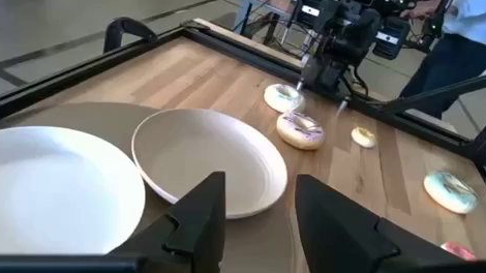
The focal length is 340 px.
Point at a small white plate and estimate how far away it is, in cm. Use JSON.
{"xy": [191, 143], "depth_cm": 47.6}
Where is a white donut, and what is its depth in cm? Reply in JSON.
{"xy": [283, 98], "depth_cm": 68.1}
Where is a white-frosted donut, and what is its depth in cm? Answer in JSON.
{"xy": [456, 196], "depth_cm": 55.5}
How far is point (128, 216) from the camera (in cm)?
33.3
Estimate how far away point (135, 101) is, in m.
0.536
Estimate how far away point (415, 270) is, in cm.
5.0
